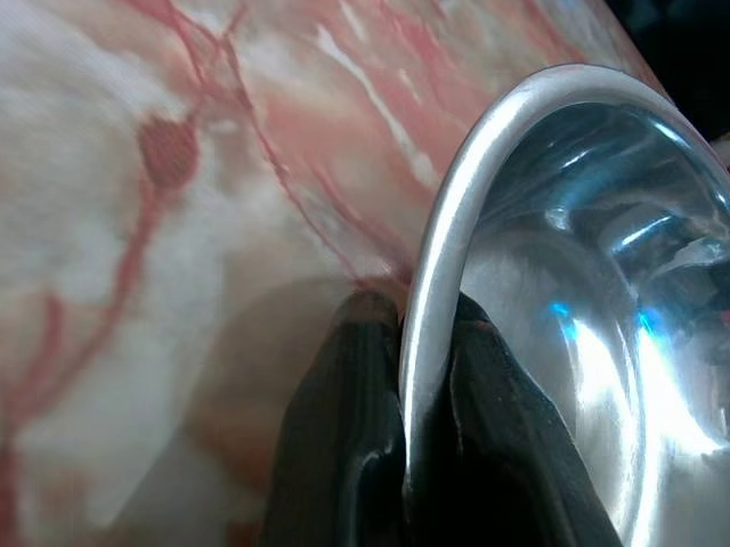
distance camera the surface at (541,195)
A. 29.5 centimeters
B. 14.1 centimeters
B.
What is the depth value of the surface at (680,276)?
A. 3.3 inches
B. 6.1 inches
B.
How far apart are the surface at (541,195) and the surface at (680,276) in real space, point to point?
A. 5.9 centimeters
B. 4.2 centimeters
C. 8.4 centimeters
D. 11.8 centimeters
A.
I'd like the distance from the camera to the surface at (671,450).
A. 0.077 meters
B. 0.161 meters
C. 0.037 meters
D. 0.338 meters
B.
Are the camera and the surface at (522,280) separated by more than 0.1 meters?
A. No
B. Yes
B.
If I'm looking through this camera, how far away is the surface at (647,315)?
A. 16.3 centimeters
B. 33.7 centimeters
A.
